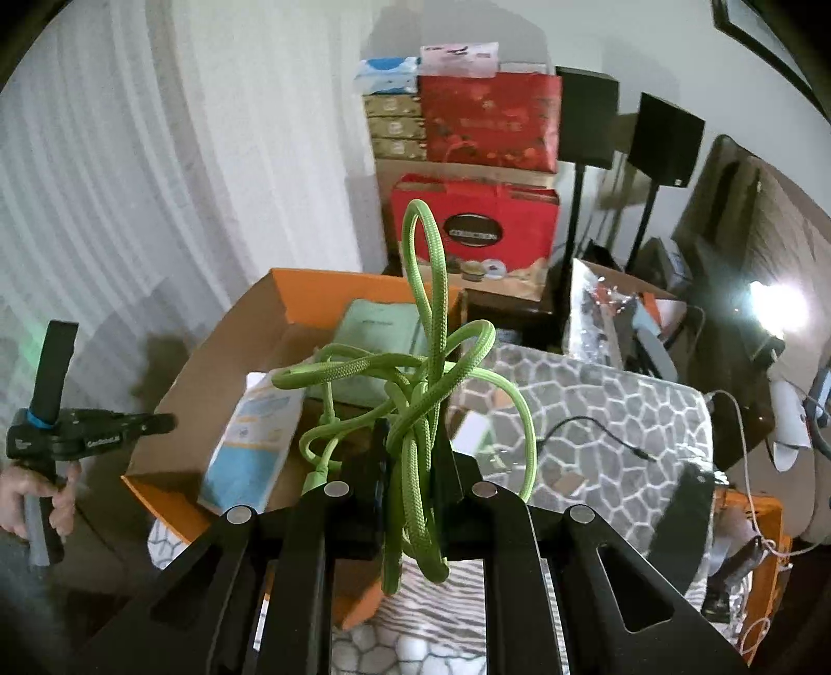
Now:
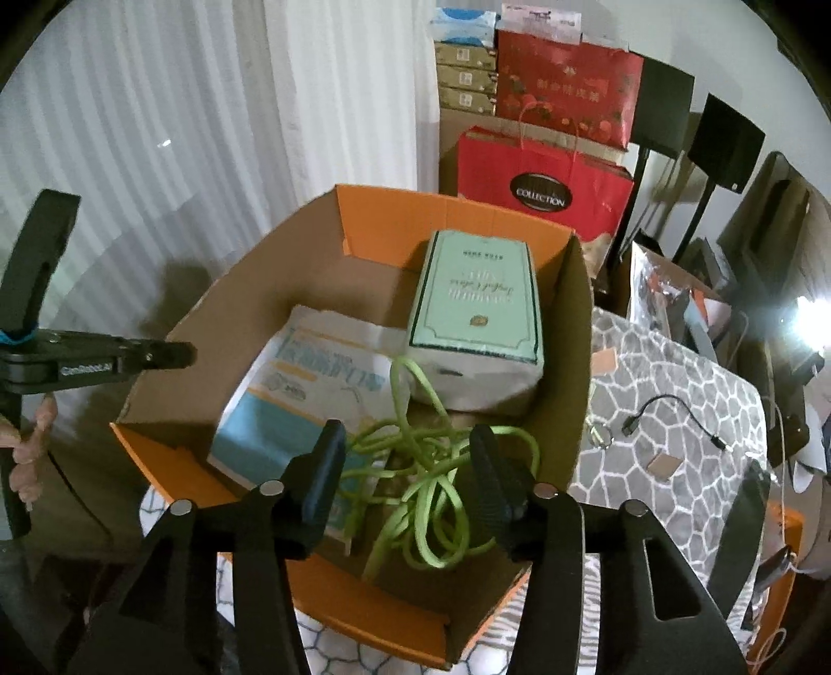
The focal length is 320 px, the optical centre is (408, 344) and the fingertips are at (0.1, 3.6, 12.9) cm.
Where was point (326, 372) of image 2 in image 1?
[283, 423]
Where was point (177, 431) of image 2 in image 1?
[172, 479]
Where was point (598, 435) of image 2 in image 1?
[500, 461]
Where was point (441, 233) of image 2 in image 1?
[355, 302]
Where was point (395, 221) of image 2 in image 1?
[322, 294]
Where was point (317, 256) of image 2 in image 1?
[267, 327]
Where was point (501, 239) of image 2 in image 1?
[399, 304]
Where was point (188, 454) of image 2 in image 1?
[181, 496]
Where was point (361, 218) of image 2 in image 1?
[296, 293]
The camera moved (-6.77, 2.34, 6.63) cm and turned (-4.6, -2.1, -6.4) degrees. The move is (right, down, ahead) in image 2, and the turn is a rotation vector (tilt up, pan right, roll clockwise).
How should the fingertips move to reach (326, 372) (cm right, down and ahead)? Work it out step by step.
Same point in image 1: (283, 423)
Lens distortion: too large to triangulate
Depth ≈ 25.8 cm
Right of the camera = (x − centre x) × depth / focal length = (326 − 408) × 25.8 / 320 = -6.6 cm
Down from the camera = (y − centre y) × depth / focal length = (372 − 344) × 25.8 / 320 = 2.3 cm
From the fingertips = (right, down, depth) − fingertips = (-6.6, 2.3, 25.8) − (0.1, 3.6, 12.9) = (-6.7, -1.3, 12.9) cm
Would closing now pinch that exact spot? no
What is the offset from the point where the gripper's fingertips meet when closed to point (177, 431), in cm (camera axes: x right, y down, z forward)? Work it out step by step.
Same point in image 1: (172, 479)
Lens distortion: too large to triangulate
Depth ≈ 19.8 cm
Right of the camera ≈ -18.2 cm
Down from the camera ≈ 6.9 cm
From the fingertips = (right, down, depth) − fingertips = (-18.2, 6.9, 19.8) − (0.1, 3.6, 12.9) = (-18.3, 3.3, 6.9) cm
Would closing now pinch that exact spot? no
